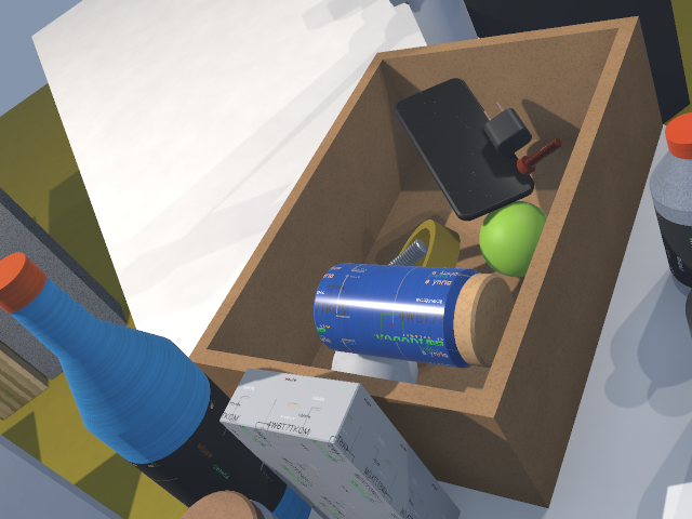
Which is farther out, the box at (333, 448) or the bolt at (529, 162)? bolt
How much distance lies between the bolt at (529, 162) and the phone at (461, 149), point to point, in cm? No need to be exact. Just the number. 6
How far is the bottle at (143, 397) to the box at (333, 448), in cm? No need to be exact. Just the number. 13
